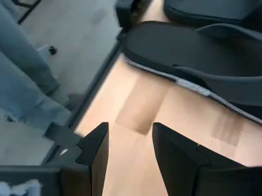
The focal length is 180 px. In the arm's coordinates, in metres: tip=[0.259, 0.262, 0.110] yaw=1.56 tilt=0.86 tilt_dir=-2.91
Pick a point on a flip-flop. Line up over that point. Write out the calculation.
Flip-flop: pixel (221, 54)
Where the gripper would land: (149, 158)
Gap right in the image: about 0.106 m
Gap up in the image: about 0.121 m
Image right, in the arm's axes = (cos(yaw), sin(yaw)) = (cos(1.56), sin(1.56)) = (0.011, 1.000)
Image up, in the arm's axes = (-sin(yaw), cos(yaw)) = (-1.000, 0.011)
Move = gap right * image right + gap up * image up = 0.106 * (0.011, 1.000) + 0.121 * (-1.000, 0.011) = (-0.120, 0.107) m
Target = tip + move = (0.259, 0.262) + (-0.120, 0.107) = (0.139, 0.369) m
Distance to move = sqrt((-0.120)^2 + 0.107^2) = 0.161 m
Lined up already (within 0.02 m)? 0.161 >= 0.02, so no
